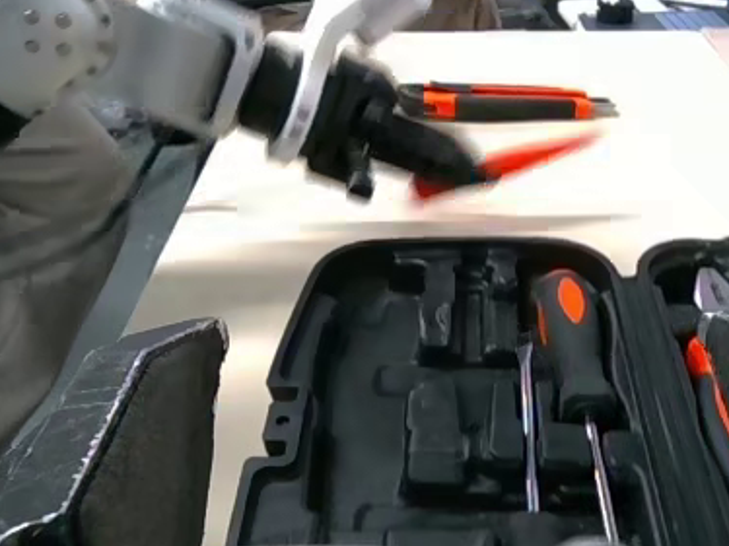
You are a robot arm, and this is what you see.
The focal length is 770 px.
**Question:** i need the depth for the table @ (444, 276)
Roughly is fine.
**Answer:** ~35cm

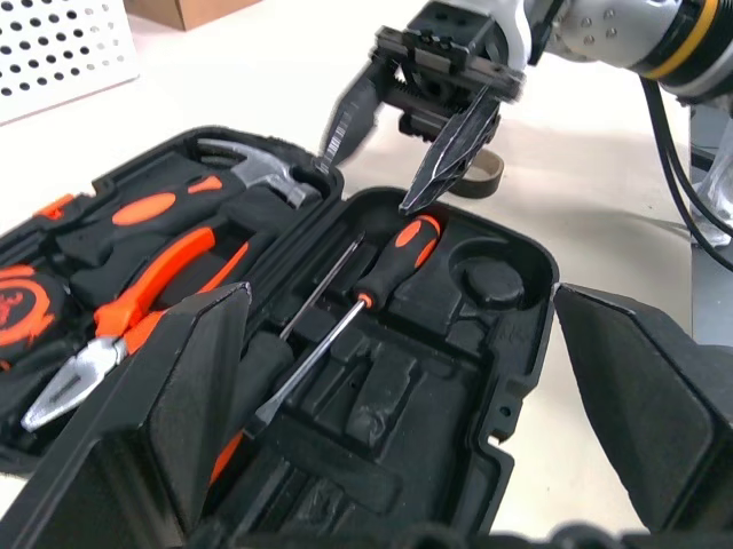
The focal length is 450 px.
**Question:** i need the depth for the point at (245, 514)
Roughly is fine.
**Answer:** ~17cm

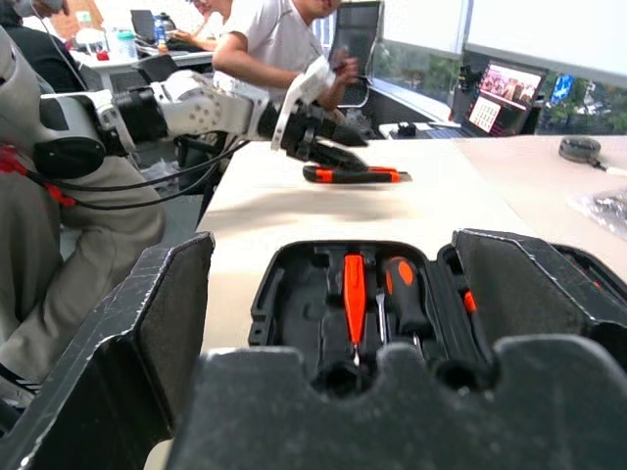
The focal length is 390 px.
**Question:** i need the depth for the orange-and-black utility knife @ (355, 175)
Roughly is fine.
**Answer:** ~55cm

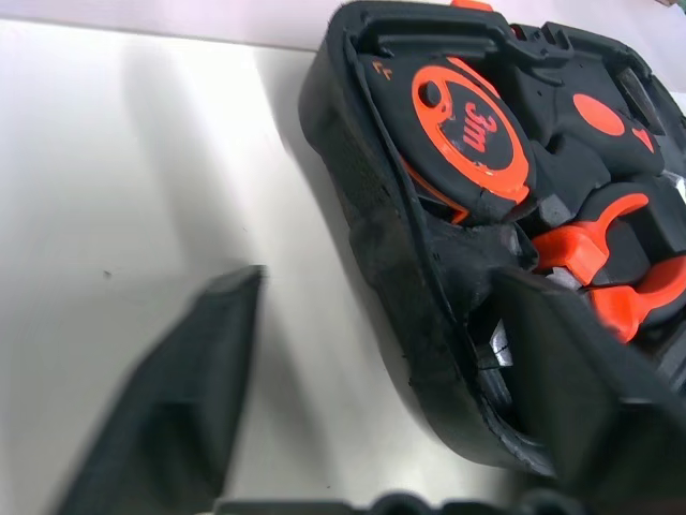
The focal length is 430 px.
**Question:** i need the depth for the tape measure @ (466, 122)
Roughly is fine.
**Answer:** ~13cm

